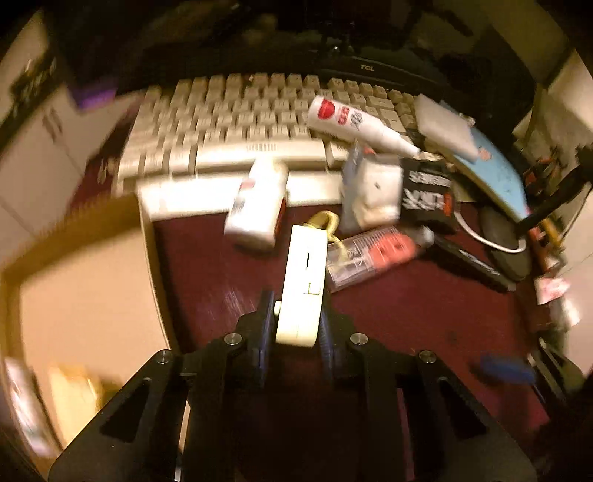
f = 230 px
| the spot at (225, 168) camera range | 17 centimetres |
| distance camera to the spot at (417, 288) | 16 centimetres |
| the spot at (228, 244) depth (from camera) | 16 centimetres |
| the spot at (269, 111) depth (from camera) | 19 centimetres |
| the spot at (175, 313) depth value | 13 centimetres |
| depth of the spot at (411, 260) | 17 centimetres |
